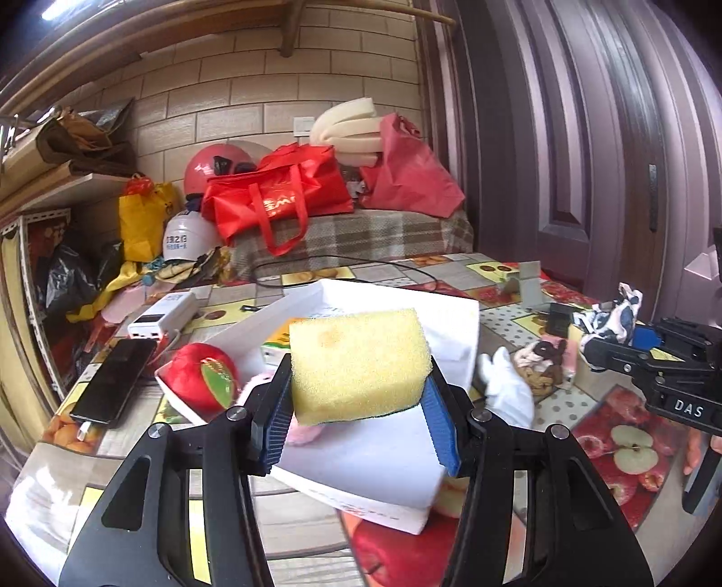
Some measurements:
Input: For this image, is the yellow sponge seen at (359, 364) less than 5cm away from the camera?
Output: No
